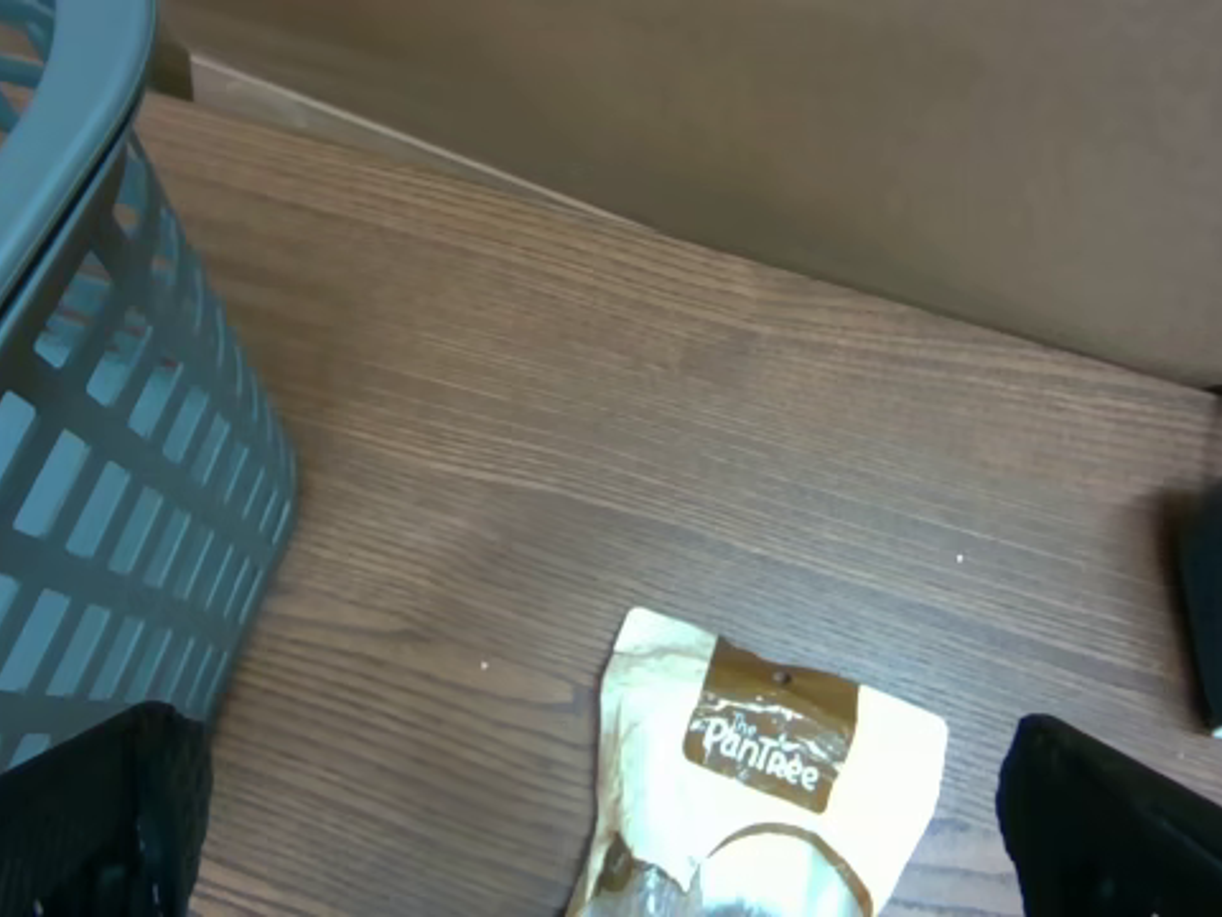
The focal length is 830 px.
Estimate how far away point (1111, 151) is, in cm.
34.4
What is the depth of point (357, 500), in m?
0.419
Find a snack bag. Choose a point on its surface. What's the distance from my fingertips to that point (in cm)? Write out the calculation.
Where the fingertips would meet: pixel (587, 753), depth ≈ 9.5 cm
Snack bag: pixel (772, 765), depth ≈ 35.7 cm
Ahead = object depth - fingertip depth = 35.7 - 9.5 = 26.2 cm
Right of the fingertips ≈ 7.7 cm
Down from the fingertips ≈ 9.8 cm
Straight-line distance = √(ahead² + right² + down²) = √(26.2² + 7.7² + 9.8²) = 29.0 cm
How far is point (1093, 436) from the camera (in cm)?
43.7
